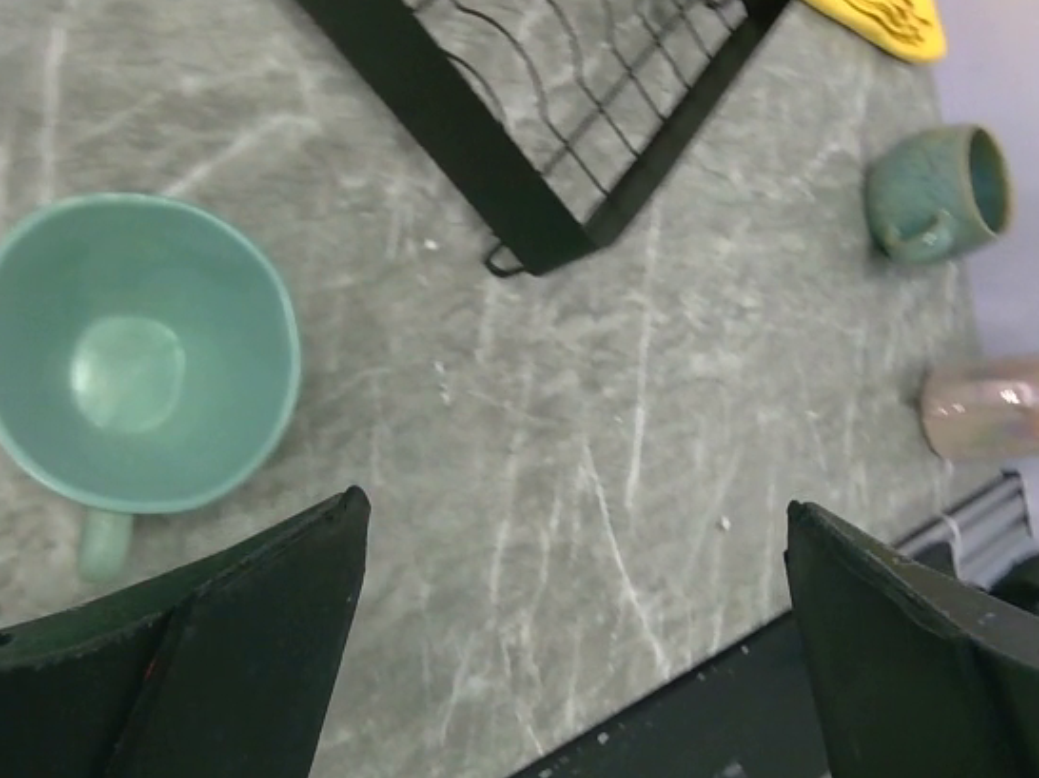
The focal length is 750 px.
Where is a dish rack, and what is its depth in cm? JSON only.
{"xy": [558, 86], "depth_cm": 40.6}
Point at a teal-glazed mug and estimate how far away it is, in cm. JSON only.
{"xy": [153, 358], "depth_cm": 26.7}
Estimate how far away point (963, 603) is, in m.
0.091
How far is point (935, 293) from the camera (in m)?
0.683
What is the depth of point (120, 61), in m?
0.272
